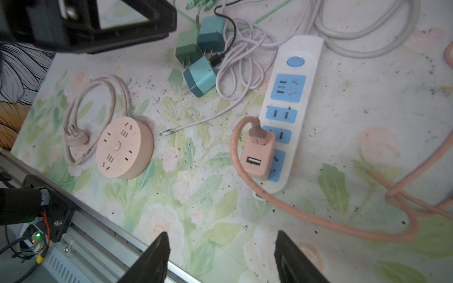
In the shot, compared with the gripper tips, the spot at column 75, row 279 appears lower.
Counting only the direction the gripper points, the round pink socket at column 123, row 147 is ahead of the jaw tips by 178 mm.
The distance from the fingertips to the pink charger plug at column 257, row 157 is 72 mm.
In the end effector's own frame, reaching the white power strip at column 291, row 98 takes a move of 85 mm to the right, 54 mm up and 131 mm forward.
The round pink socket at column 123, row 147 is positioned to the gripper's left.
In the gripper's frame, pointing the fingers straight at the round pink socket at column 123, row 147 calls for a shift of 162 mm to the left and 28 mm down.
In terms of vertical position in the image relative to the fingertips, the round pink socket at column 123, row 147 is further up.
